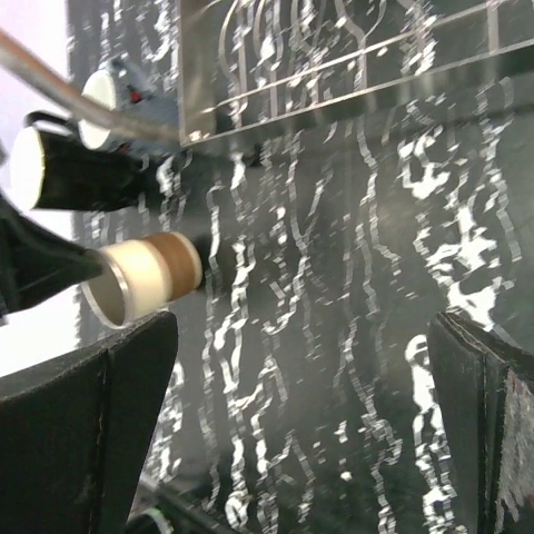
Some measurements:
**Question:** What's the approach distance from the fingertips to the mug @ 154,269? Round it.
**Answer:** 7 in

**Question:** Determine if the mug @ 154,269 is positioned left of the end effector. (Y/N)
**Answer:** Y

